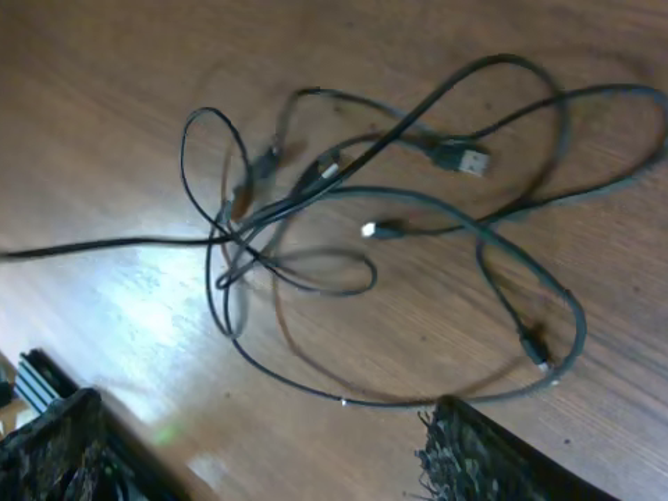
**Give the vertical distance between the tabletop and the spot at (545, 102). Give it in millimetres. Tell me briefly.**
Its height is 0 millimeters.

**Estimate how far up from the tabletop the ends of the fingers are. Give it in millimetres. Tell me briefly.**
I'd estimate 216 millimeters.

